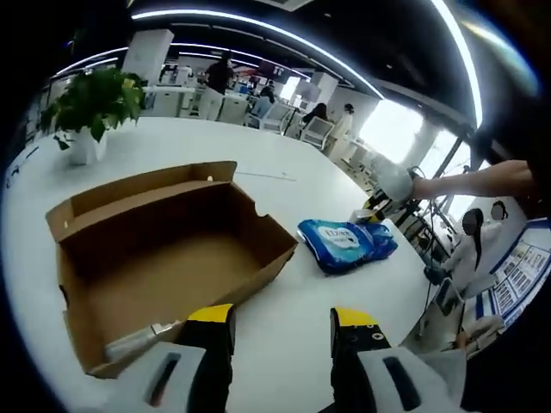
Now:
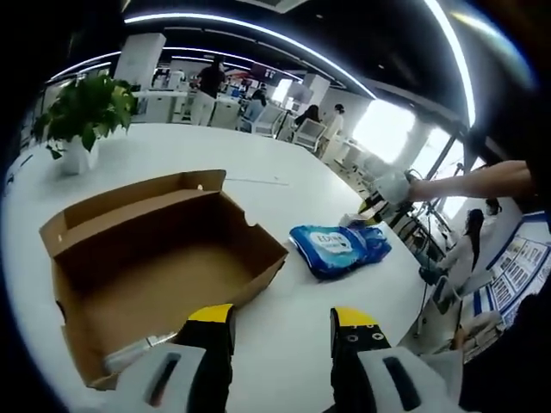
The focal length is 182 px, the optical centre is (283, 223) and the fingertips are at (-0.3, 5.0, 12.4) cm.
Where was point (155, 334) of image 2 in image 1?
[160, 322]
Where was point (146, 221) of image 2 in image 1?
[156, 209]
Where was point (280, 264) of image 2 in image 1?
[289, 255]
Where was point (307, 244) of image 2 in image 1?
[315, 238]
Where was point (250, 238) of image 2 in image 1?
[259, 228]
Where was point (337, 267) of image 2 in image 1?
[345, 261]
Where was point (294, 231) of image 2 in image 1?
[303, 224]
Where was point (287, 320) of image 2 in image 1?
[294, 312]
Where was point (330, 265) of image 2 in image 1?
[337, 259]
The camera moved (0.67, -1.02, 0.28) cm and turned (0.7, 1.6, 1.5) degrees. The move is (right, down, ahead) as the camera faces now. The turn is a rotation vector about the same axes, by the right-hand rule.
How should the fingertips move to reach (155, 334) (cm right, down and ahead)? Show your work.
Match in image 1: (160, 322)
Lens distortion: too large to triangulate
Estimated depth ≈ 15.2 cm
Right of the camera ≈ -15.9 cm
Down from the camera ≈ 13.7 cm
From the fingertips = (right, down, depth) - fingertips = (-15.9, 13.7, 15.2) - (-0.3, 5.0, 12.4) = (-15.6, 8.7, 2.8) cm
Between the fingers? no
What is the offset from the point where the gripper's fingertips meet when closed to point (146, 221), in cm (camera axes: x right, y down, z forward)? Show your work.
Match in image 1: (156, 209)
Lens distortion: too large to triangulate
Estimated depth ≈ 19.2 cm
Right of the camera ≈ -18.2 cm
Down from the camera ≈ -0.3 cm
From the fingertips = (right, down, depth) - fingertips = (-18.2, -0.3, 19.2) - (-0.3, 5.0, 12.4) = (-17.9, -5.3, 6.8) cm
Between the fingers? no
